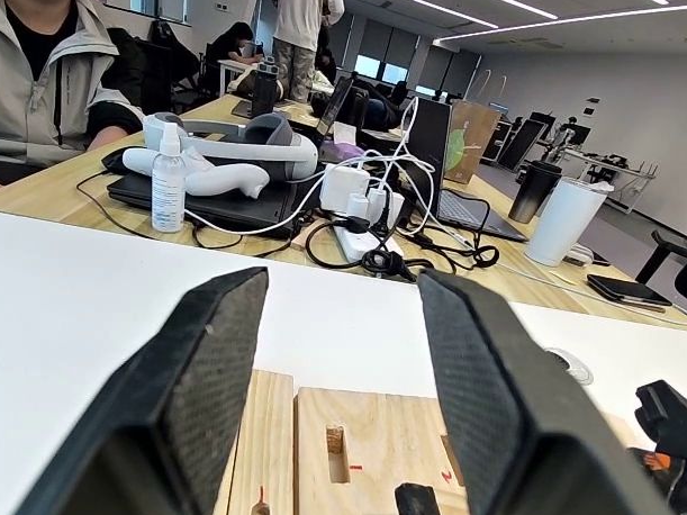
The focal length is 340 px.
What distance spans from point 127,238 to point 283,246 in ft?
0.625

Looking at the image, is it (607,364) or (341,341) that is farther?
(607,364)

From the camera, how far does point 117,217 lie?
1.462ft

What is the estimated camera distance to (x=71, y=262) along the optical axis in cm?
34.4

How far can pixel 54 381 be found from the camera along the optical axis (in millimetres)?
233

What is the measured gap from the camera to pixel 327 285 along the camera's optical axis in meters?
0.430

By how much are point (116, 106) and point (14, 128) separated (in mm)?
209

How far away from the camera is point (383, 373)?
12.56 inches

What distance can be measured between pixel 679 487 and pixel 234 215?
0.497 metres

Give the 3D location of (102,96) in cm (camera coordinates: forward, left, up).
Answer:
(80.3, 55.8, 37.4)

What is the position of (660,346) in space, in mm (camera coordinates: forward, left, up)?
(515, -485, -137)

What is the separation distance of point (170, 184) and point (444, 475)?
413 mm

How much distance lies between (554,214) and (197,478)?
798mm

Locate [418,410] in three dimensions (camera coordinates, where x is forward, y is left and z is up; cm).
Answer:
(26.0, -5.8, -11.9)

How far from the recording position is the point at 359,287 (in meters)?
0.445

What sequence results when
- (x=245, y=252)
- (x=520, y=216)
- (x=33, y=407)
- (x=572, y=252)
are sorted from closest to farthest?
(x=33, y=407) → (x=245, y=252) → (x=572, y=252) → (x=520, y=216)

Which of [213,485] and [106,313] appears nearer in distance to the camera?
[213,485]

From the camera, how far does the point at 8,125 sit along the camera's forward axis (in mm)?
721

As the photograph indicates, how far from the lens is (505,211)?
42.30 inches

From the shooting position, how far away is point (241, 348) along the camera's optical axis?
0.082m

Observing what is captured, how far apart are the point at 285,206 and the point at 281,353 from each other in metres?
0.316

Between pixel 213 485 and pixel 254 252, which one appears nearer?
pixel 213 485

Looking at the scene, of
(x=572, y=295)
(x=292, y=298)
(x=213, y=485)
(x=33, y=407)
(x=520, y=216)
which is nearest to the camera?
(x=213, y=485)
